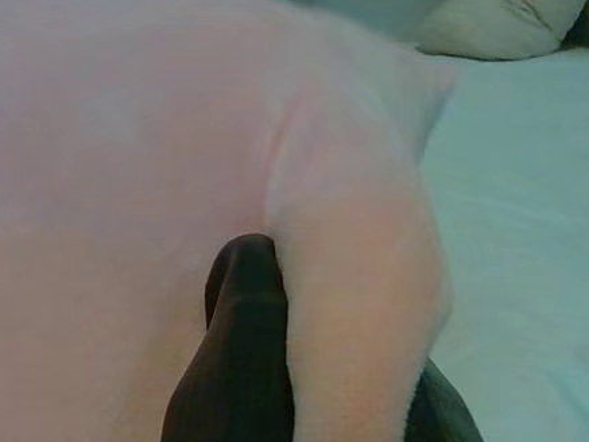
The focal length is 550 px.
From the lens, pixel (x=585, y=367) is about 12.6 in away.
The camera depth at pixel (x=216, y=208) is 4.4 in.
Taking pixel (x=337, y=357) as the reference, pixel (x=163, y=262) is farther away by 1.8 in.
The range from the camera to pixel (x=298, y=398) is 2.3 in.
In the comparison between pixel (x=124, y=127) and pixel (x=582, y=290), the closer to the camera is pixel (x=124, y=127).
Measured in 3D, the distance from pixel (x=124, y=127) to pixel (x=298, y=398) is 3.3 in.
